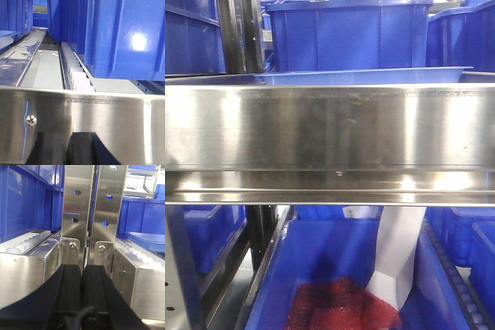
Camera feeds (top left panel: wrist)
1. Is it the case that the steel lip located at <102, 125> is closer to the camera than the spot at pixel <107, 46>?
yes
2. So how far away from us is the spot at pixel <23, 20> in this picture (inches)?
around 30.1 inches
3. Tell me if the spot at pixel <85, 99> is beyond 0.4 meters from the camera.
no
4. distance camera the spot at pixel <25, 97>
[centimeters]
around 18.8 centimeters
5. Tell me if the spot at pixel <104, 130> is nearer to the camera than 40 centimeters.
yes
